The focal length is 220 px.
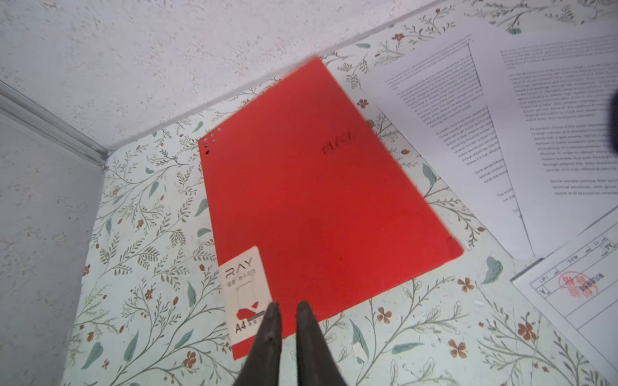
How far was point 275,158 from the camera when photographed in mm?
290

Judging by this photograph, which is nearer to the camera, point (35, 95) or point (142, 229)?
point (142, 229)

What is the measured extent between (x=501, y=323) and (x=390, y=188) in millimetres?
143

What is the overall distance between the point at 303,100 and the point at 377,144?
123 mm

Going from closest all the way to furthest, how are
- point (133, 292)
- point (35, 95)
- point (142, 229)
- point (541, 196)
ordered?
point (541, 196), point (133, 292), point (142, 229), point (35, 95)

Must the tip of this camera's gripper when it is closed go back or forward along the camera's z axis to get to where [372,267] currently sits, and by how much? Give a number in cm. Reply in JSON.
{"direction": "forward", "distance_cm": 11.1}

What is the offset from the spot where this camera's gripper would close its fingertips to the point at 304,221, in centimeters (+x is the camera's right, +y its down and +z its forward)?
(1.6, -1.9, 14.9)

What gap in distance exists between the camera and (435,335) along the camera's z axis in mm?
200

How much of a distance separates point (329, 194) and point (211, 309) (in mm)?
194

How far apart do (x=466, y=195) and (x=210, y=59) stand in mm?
449

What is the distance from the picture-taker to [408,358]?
0.199m

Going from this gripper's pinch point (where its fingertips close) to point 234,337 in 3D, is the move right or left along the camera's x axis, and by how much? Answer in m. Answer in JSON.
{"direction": "left", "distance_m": 0.058}

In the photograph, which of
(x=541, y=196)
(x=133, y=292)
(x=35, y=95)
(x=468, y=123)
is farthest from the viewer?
(x=35, y=95)

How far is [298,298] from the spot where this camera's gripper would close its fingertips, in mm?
133

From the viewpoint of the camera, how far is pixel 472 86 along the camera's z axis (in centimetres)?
29.3

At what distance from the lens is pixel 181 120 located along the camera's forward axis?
1.447ft

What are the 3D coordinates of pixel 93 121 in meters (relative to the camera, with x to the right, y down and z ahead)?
(-0.406, -0.136, 0.447)

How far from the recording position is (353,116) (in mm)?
281

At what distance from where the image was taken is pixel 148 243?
336mm

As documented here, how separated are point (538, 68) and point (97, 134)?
2.513 feet

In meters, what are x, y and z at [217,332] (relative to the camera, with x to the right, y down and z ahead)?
(-0.086, 0.155, 0.254)

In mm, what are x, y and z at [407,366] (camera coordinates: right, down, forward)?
(107, 149, 196)

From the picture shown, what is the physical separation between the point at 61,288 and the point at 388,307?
0.523 m

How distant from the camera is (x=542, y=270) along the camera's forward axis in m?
0.197

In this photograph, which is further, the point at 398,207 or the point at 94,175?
the point at 94,175

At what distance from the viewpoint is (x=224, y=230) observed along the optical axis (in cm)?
27.8
